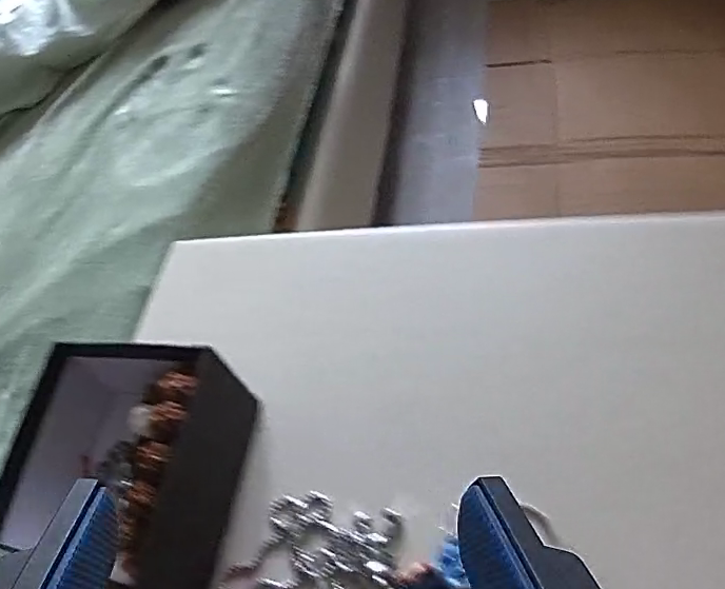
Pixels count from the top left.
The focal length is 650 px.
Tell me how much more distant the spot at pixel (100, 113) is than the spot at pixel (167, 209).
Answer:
12.3cm
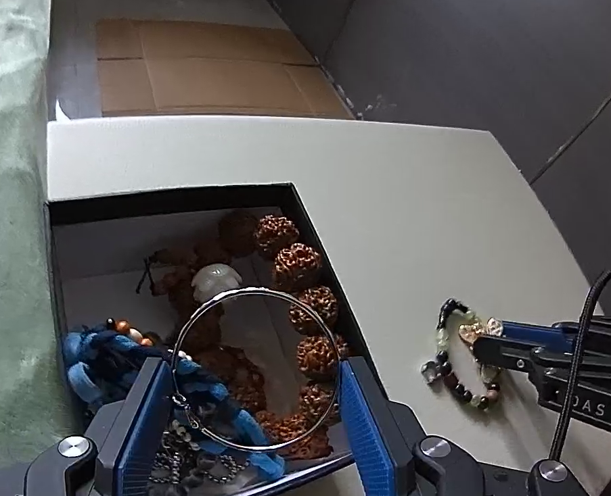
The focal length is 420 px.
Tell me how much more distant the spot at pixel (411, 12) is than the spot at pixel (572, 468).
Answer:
67.4cm
